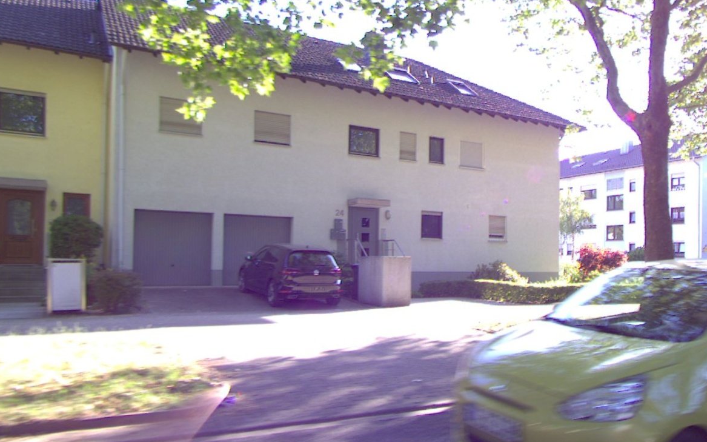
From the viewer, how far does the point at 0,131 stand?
17.9 metres

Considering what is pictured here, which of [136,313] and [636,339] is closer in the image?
[636,339]

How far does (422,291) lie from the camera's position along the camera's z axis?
19.4 metres

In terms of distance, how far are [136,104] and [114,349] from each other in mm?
12055

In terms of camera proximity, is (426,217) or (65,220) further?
(426,217)

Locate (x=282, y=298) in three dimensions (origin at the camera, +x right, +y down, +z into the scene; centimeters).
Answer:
(-176, 188, 1539)

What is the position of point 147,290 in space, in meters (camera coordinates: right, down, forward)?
(-5.14, 1.72, 15.76)

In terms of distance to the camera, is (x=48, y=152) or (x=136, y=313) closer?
(x=136, y=313)

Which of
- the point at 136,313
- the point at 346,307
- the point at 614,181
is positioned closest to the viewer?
the point at 136,313

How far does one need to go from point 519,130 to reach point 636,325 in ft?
69.7

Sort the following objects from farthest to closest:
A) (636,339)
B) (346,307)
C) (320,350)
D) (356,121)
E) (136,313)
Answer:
(356,121)
(346,307)
(136,313)
(320,350)
(636,339)

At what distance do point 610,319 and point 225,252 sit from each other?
15996 millimetres

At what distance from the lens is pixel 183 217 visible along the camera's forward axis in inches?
736

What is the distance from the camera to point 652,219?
1087 cm

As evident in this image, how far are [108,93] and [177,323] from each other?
10054 mm

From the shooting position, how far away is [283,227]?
20.0 m

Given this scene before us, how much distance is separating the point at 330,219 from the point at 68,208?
7745 millimetres

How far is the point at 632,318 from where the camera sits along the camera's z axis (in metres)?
4.11

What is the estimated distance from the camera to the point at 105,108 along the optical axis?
19.0 m

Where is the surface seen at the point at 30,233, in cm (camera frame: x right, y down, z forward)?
(-905, 38, 1818)

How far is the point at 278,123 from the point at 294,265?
22.1ft

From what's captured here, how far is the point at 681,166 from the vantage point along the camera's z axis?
4834 cm

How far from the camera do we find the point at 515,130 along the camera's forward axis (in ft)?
79.0
